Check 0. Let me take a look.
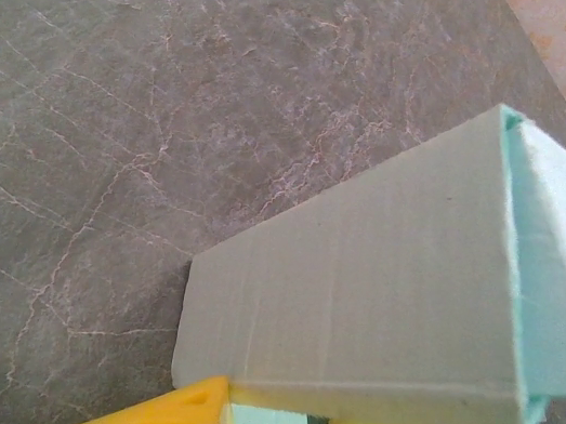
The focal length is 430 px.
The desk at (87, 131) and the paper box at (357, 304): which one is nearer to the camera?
paper box
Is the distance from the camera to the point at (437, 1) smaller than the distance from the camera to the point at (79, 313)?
No
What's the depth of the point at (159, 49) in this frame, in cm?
16.3
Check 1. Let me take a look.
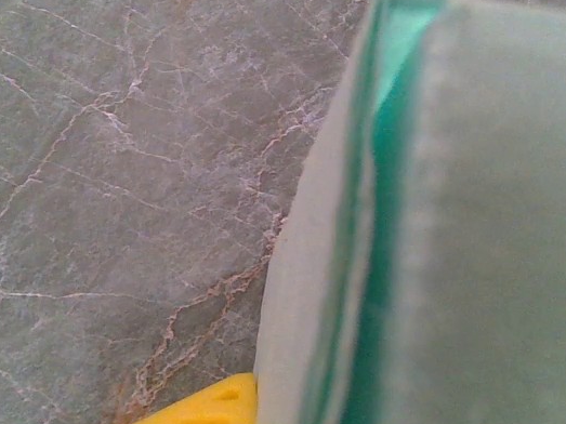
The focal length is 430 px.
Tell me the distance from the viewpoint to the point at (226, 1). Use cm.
14.3
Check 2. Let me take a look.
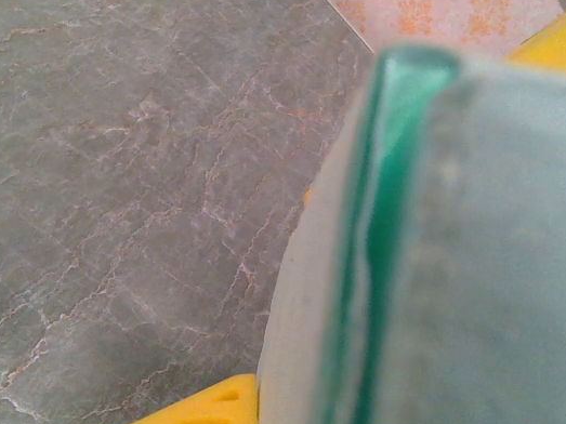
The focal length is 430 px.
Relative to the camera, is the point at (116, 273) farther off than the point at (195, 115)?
No
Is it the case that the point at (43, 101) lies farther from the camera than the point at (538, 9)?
No
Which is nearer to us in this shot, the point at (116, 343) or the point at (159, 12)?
point at (116, 343)
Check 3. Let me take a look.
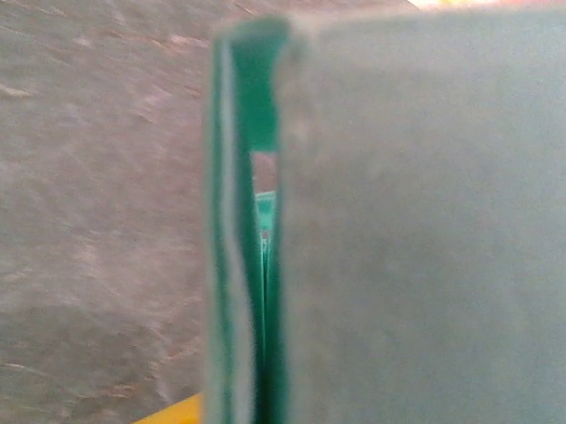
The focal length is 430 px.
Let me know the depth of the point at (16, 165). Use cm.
16.1
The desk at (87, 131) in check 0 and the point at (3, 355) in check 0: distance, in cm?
6.9
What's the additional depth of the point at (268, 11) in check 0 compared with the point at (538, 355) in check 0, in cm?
16.7
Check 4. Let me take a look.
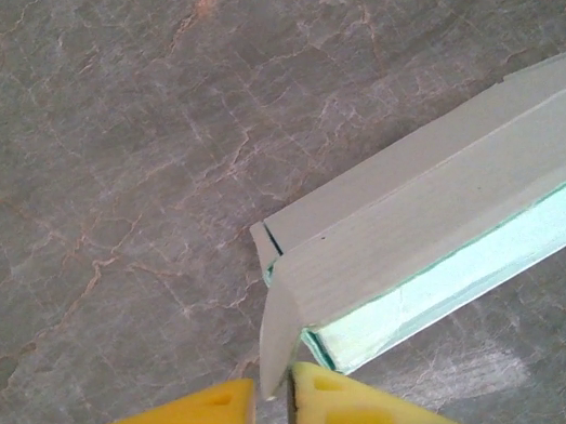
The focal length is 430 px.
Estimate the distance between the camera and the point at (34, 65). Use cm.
22.4
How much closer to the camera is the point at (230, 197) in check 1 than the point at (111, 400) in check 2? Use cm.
6.3
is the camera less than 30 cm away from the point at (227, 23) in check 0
Yes
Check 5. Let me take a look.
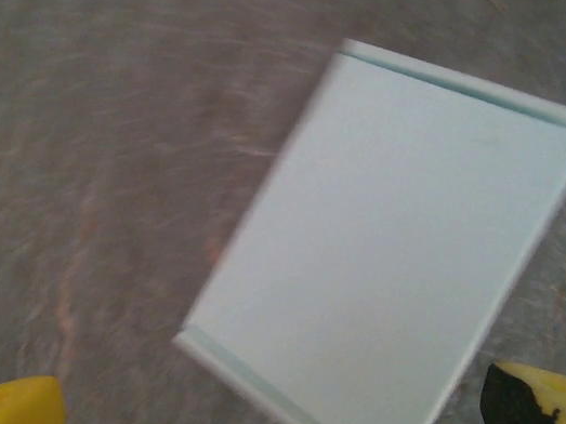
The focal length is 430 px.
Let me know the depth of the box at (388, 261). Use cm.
16.6
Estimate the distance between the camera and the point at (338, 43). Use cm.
24.4
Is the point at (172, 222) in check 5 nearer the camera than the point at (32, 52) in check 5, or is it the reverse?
point at (172, 222) in check 5
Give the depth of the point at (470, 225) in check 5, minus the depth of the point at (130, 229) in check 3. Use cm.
-2.9
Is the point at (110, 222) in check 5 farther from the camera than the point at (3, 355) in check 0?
Yes
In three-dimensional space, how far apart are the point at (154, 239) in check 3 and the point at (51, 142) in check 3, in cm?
6.0
